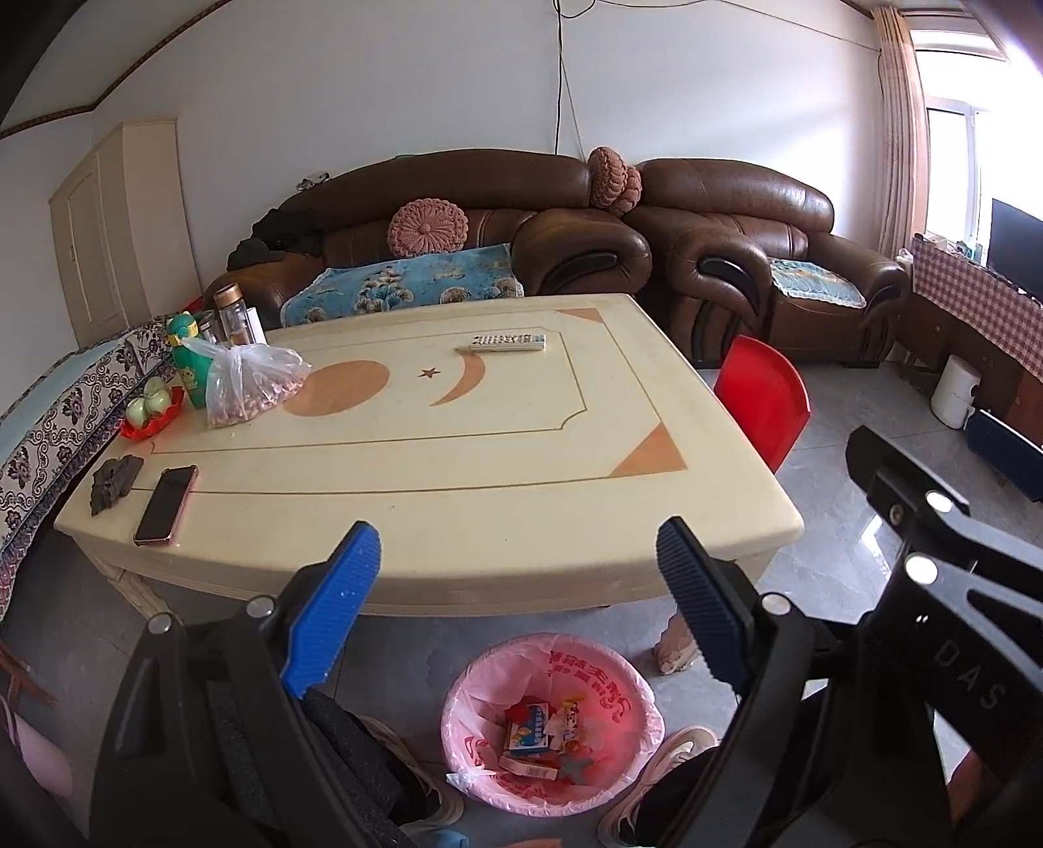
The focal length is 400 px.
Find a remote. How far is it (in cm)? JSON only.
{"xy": [509, 341], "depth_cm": 73.5}
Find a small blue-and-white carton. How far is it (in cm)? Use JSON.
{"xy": [532, 728], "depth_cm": 51.4}
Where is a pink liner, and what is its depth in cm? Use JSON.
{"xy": [610, 679], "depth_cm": 45.9}
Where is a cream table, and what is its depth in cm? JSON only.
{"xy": [457, 457], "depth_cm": 49.9}
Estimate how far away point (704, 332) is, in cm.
149.0
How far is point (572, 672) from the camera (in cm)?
51.3
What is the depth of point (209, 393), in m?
0.565
